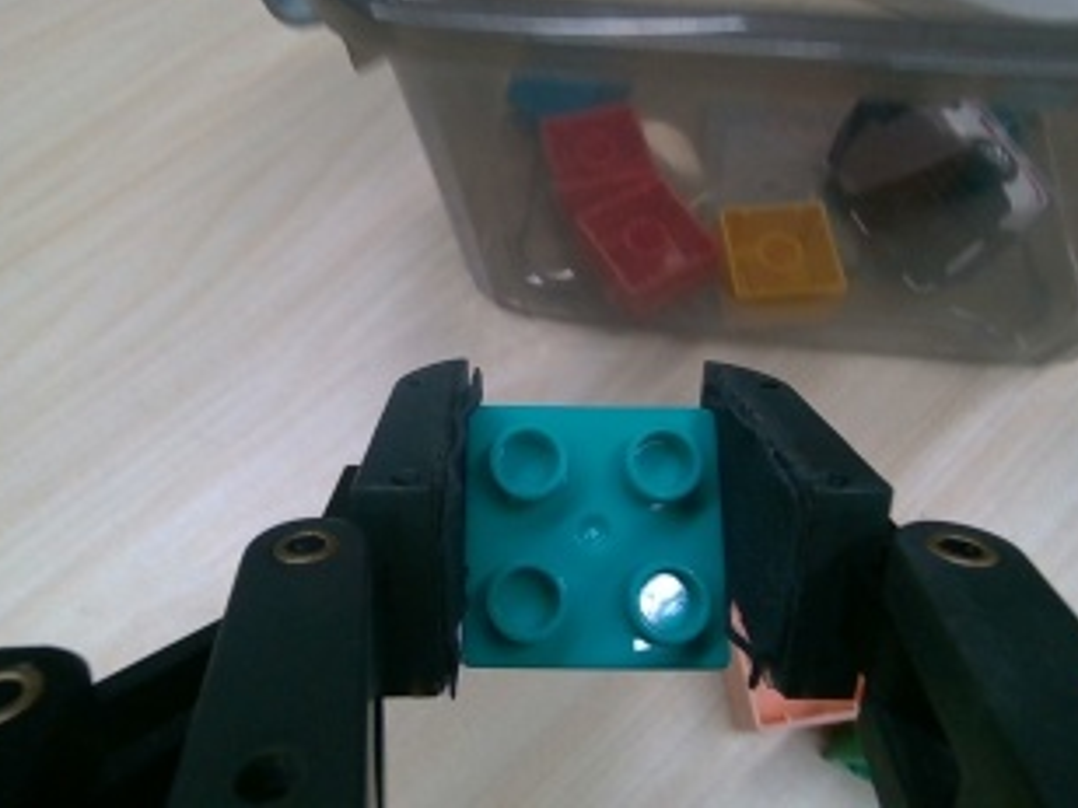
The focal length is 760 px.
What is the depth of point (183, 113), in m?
0.30
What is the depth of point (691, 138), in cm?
15.1
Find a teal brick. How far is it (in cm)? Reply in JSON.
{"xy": [596, 582], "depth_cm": 9.5}
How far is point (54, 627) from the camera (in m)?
0.21
